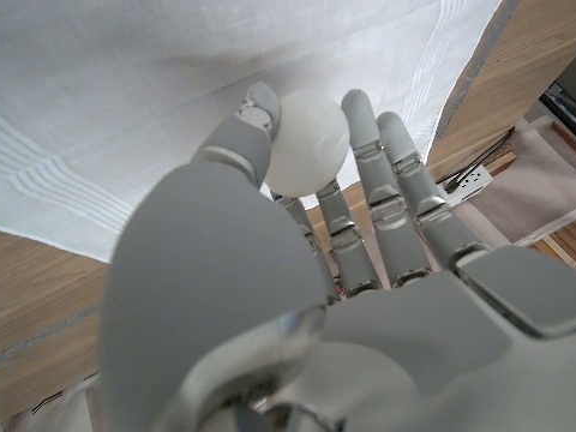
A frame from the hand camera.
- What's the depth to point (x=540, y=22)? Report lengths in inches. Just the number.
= 10
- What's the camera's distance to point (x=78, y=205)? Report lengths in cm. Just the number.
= 20
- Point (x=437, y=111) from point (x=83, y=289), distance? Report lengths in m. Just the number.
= 0.44
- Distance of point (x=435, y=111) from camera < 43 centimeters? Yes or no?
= yes
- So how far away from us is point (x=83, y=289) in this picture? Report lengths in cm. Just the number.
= 30
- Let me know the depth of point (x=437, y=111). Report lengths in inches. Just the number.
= 12
